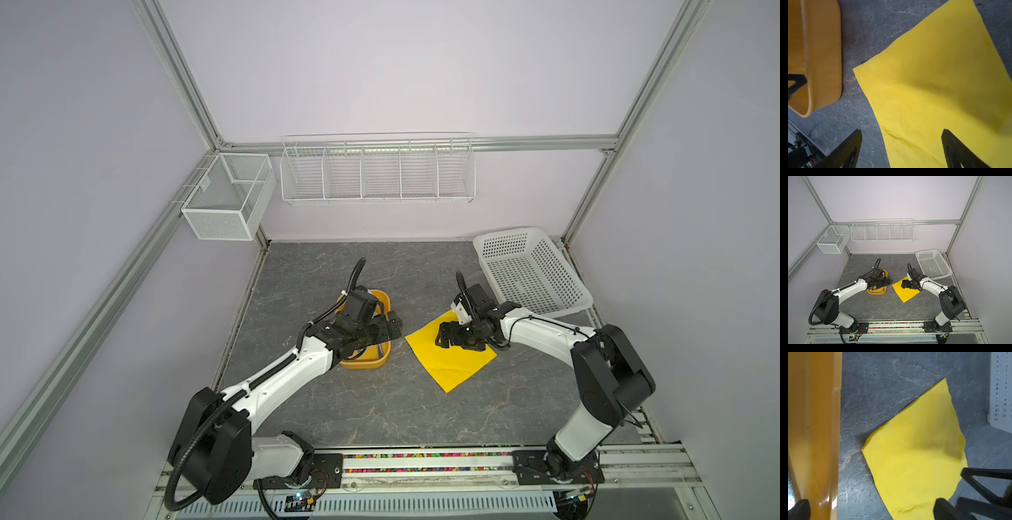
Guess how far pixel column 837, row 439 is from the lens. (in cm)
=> Estimated at 9.2cm.
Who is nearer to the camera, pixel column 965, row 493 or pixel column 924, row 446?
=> Pixel column 924, row 446 sits closer.
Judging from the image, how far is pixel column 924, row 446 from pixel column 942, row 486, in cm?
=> Approximately 9.5cm.
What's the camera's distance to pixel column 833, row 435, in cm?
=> Around 8.9cm.
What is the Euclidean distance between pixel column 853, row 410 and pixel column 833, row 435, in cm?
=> About 7.9cm.
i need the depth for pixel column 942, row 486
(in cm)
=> Looks like 29.8cm.
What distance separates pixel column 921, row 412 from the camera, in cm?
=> Somewhere near 23.6cm.
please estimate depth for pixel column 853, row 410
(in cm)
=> Maybe 16.2cm.
